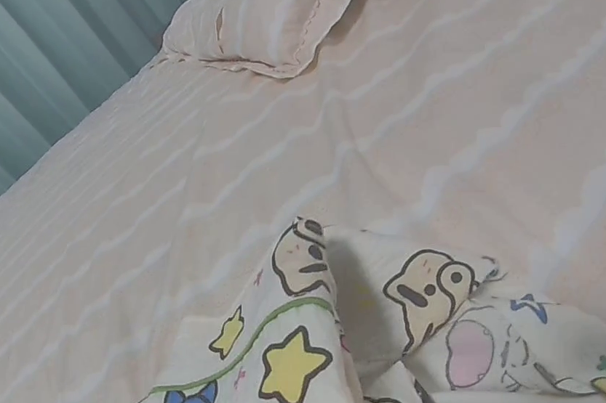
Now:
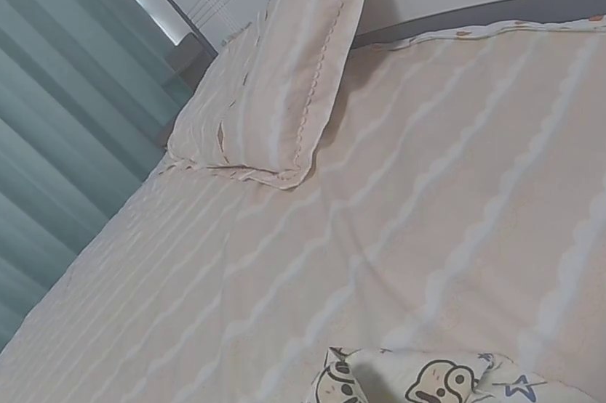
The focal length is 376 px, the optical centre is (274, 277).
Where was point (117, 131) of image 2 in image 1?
[114, 23]
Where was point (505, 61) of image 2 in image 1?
out of view
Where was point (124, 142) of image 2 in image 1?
[120, 37]
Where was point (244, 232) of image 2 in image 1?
[225, 119]
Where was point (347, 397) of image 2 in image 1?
[314, 261]
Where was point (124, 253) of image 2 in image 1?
[98, 141]
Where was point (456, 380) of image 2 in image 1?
[451, 277]
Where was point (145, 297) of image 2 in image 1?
[108, 181]
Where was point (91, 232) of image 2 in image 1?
[70, 124]
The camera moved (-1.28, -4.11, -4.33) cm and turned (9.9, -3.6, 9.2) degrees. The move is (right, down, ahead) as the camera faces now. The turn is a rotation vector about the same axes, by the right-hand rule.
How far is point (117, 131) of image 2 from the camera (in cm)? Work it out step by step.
In image 1: (114, 23)
Lens distortion: too large to triangulate
Depth ≈ 144.0 cm
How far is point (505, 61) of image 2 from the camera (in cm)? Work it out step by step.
In image 1: out of view, so can't triangulate
Depth ≈ 36.1 cm
